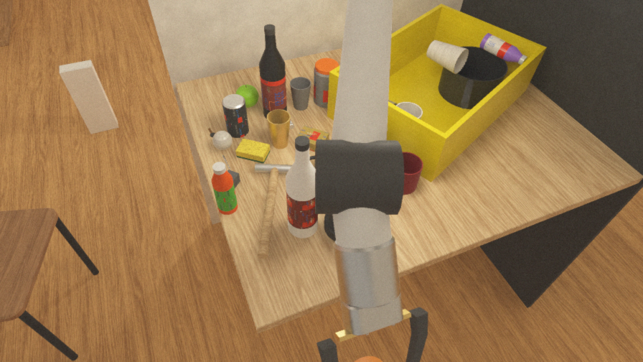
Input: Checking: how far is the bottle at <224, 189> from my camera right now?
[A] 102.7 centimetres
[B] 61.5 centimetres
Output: [A]
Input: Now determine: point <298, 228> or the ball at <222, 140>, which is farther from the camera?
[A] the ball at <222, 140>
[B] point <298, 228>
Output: [A]
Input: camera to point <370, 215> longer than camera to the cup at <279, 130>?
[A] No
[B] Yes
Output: [A]
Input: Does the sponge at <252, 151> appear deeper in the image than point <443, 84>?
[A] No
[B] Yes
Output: [A]
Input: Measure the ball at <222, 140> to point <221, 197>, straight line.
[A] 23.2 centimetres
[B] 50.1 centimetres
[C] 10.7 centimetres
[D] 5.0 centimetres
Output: [A]
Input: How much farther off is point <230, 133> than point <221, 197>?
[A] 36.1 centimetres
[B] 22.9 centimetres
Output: [B]
